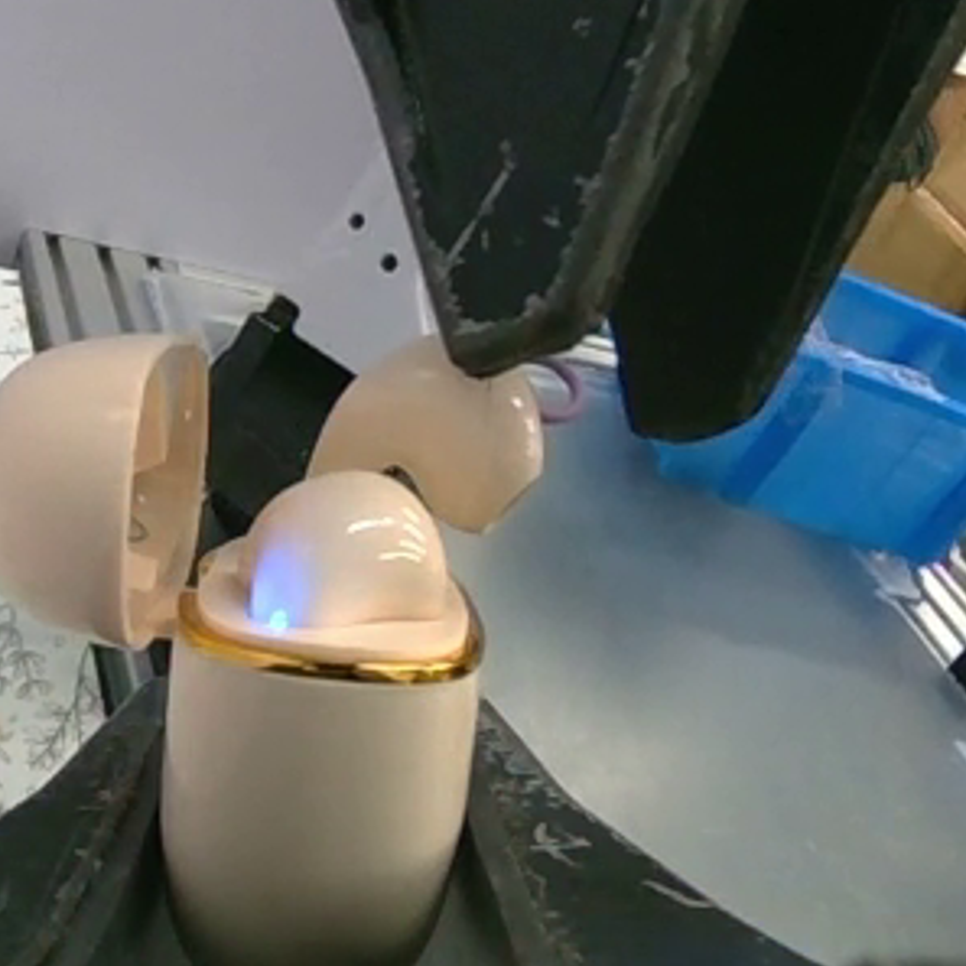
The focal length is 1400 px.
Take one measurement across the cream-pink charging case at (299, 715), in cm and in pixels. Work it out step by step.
Real size ≈ 5.0 cm
Opposite edges: (98, 338), (422, 947)
Size in the image = √((422 − 98)² + (947 − 338)²) = 690 px
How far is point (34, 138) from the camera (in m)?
0.749
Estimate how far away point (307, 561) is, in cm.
9.4
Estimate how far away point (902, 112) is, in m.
0.132
